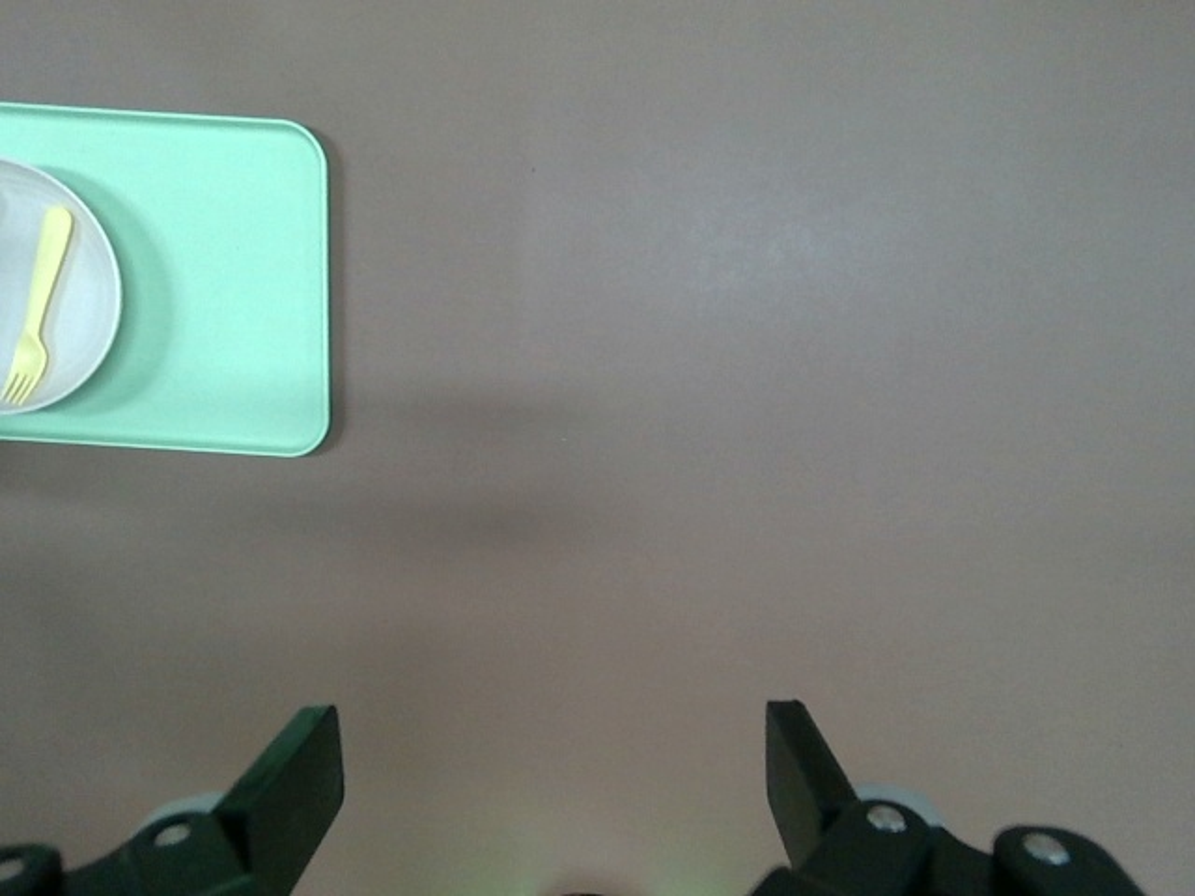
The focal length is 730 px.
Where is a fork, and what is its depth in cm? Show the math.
Pixel: (30, 359)
Opposite edges: (18, 403), (65, 209)
Size in the image = √((65 - 18)² + (403 - 209)²) = 200 px
Real size ≈ 16.5 cm
Distance from the camera = focal length · real size / size in the image = 730 · 16.5 / 200 = 60.2 cm
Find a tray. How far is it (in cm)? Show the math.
Pixel: (210, 204)
Opposite edges: (165, 114), (165, 448)
Size in the image = 448 - 114 = 334 px
Real size ≈ 26.9 cm
Distance from the camera = focal length · real size / size in the image = 730 · 26.9 / 334 = 58.8 cm
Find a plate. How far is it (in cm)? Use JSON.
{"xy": [81, 325], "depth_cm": 59.1}
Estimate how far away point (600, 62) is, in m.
0.547
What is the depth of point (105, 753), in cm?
67.1
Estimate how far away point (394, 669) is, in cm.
64.7
